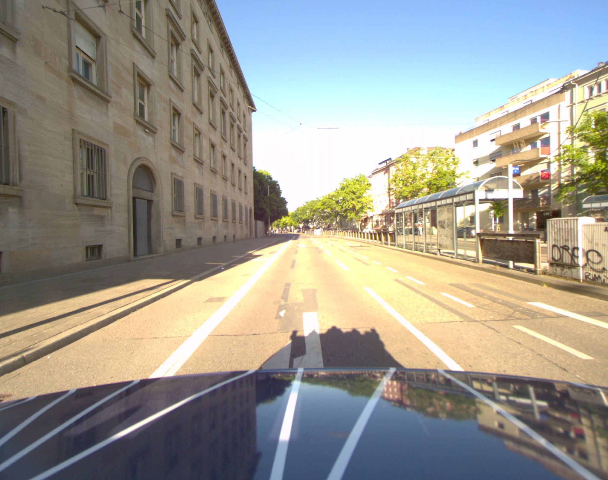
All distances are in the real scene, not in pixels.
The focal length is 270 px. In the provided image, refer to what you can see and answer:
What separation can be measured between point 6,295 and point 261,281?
243 inches

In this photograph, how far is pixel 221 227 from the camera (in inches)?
968

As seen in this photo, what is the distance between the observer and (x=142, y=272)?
388 inches

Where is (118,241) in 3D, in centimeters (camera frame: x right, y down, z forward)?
(-752, 3, 1092)

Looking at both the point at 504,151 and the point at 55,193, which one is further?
the point at 504,151

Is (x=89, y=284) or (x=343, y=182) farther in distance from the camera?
(x=343, y=182)

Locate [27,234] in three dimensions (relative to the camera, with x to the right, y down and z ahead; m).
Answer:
(-7.50, -0.15, 7.28)

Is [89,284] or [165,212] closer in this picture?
[89,284]

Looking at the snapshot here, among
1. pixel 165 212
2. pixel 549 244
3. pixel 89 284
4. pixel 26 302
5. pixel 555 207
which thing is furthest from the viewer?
pixel 555 207

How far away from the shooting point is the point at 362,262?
12.6m

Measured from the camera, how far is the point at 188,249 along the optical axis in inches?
686

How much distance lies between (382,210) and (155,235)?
5874 cm

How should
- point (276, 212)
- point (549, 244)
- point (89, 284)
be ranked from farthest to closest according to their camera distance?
1. point (276, 212)
2. point (89, 284)
3. point (549, 244)

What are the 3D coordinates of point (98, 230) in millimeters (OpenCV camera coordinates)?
(-7526, -338, 9828)

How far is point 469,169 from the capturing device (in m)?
40.6

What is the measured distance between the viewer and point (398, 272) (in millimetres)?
9777

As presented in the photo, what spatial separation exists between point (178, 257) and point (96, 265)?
5011 millimetres

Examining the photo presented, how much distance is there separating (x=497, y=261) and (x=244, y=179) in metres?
30.6

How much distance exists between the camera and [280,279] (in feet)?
30.0

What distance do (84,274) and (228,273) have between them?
472 cm

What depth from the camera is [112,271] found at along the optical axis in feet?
32.6

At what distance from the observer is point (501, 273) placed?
27.2 ft

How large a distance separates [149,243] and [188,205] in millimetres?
4553
